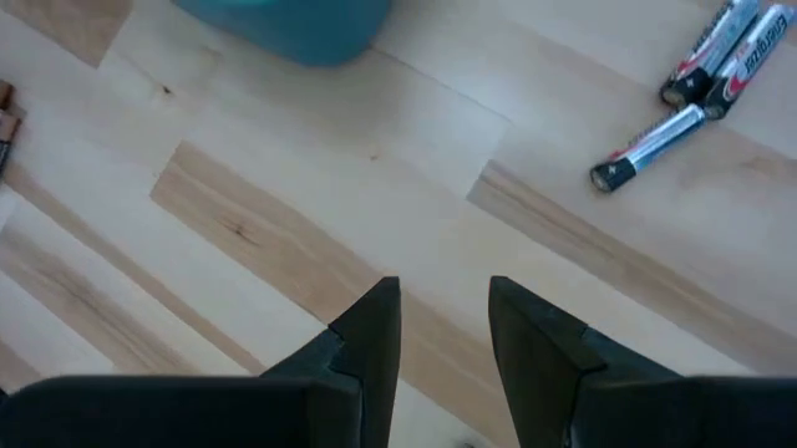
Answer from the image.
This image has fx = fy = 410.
Question: Do I correct left or right to get aligned with the copper-tipped battery at pixel (x=756, y=45)?
Answer: right

Question: Looking through the gripper camera, what's the vertical distance between the gripper's aim line and the copper-tipped battery at pixel (x=756, y=45) in inches? Count down as positive.
Answer: -2.7

Question: Along the tool's pointing axis, how far past the tip is the copper-tipped battery at pixel (x=756, y=45) in inches?
Answer: 3.6

